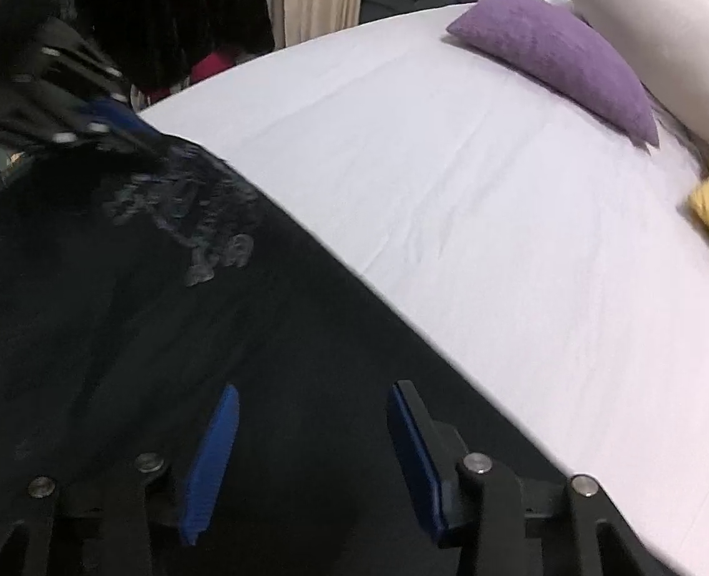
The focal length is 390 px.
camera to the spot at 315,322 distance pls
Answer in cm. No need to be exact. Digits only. 24
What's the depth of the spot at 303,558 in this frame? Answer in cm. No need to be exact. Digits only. 16
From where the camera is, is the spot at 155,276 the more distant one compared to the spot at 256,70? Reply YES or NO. NO.
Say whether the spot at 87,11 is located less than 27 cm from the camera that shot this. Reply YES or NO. NO.
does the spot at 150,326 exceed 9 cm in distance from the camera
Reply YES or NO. YES.
